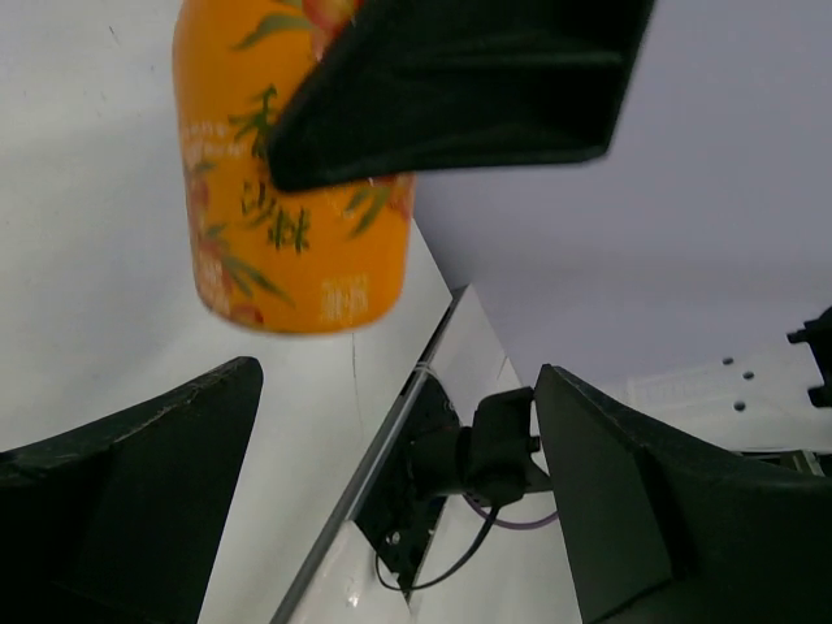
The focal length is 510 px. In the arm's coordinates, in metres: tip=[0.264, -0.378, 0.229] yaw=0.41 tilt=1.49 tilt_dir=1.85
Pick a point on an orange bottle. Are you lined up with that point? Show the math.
Orange bottle: pixel (302, 263)
Going straight down, the gripper lands at: (46, 466)
Gap right in the picture ≈ -0.040 m (as if seen from straight overhead; perspective puts the point's pixel right of the landing spot)
Gap up in the picture ≈ 0.016 m
Picture right, in the arm's axes = (cos(yaw), sin(yaw)) = (cos(0.41), sin(0.41)) = (0.917, 0.399)
Picture up, in the arm's axes = (-sin(yaw), cos(yaw)) = (-0.399, 0.917)
Move = gap right × picture right + gap up × picture up = -0.040 × (0.917, 0.399) + 0.016 × (-0.399, 0.917) = (-0.043, -0.001) m
New position = tip + move = (0.264, -0.378) + (-0.043, -0.001) = (0.221, -0.379) m
Length of the move = √((-0.043)² + (-0.001)²) = 0.043 m
Lined up (within 0.02 m)? 0.043 ≥ 0.02, so no
